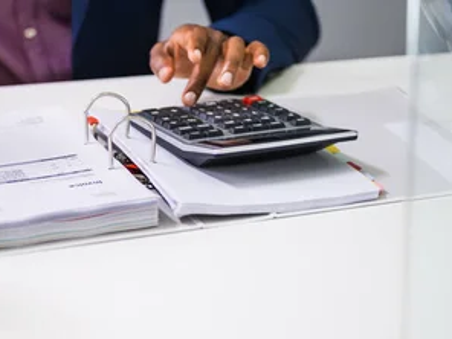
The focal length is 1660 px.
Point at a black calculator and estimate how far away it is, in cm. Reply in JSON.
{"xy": [237, 132], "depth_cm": 142.8}
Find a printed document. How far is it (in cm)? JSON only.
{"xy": [22, 182], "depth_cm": 138.1}
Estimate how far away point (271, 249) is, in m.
1.302
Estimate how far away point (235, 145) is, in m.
1.396
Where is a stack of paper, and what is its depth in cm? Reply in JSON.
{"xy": [245, 179], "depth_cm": 140.9}
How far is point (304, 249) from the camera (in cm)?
130.1
